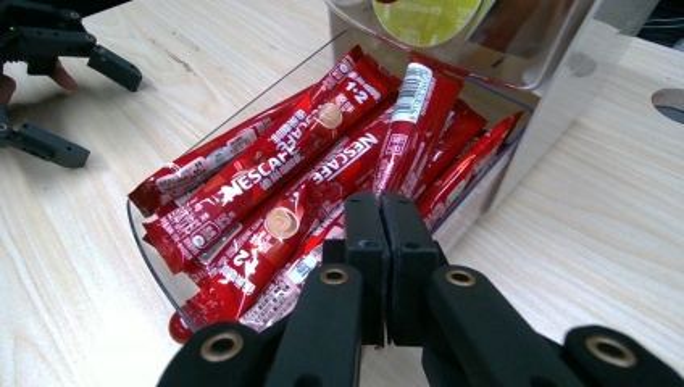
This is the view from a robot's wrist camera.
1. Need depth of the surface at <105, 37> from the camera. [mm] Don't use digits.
three hundred eighty-nine millimetres
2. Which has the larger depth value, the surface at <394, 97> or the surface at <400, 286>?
the surface at <394, 97>
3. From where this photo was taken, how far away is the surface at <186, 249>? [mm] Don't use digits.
one hundred fifty-one millimetres
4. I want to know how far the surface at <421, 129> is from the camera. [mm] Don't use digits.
one hundred thirty-two millimetres
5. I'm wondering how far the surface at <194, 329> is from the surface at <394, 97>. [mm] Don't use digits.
one hundred fifty-four millimetres
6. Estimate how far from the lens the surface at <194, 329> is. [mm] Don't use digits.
one hundred forty-two millimetres
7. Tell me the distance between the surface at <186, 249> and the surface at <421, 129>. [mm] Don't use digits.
one hundred ten millimetres
